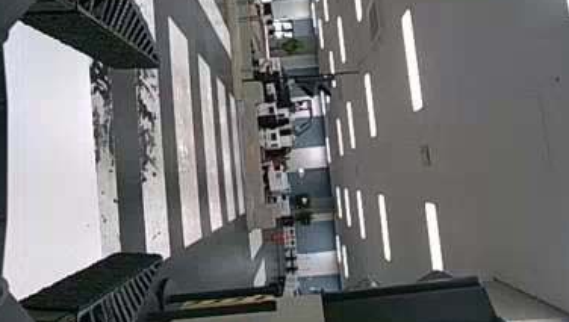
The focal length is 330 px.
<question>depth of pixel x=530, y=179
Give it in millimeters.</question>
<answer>roughly 2260 mm</answer>
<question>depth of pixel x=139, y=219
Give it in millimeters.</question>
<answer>roughly 2249 mm</answer>
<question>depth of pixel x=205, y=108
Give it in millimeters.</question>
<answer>roughly 4233 mm</answer>
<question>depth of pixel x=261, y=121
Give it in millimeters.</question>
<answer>roughly 9463 mm</answer>
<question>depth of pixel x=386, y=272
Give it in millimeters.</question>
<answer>roughly 6566 mm</answer>
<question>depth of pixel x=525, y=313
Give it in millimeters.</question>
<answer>roughly 2095 mm</answer>
